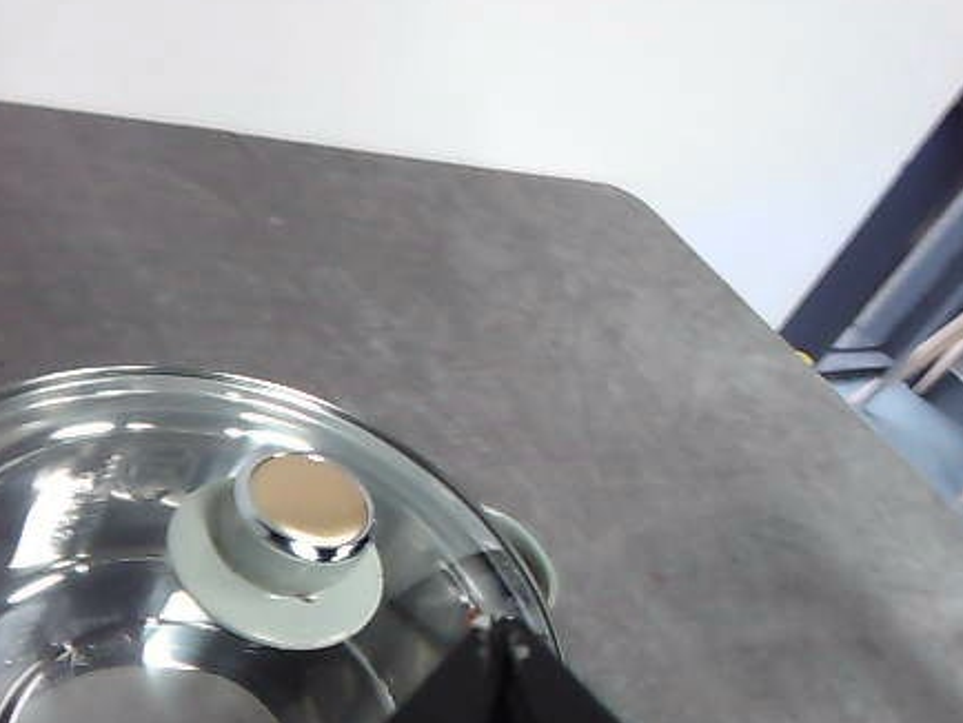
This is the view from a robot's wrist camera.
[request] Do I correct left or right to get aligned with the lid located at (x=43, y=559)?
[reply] Left.
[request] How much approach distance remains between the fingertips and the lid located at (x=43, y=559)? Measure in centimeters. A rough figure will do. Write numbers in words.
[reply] Twenty-three centimetres.
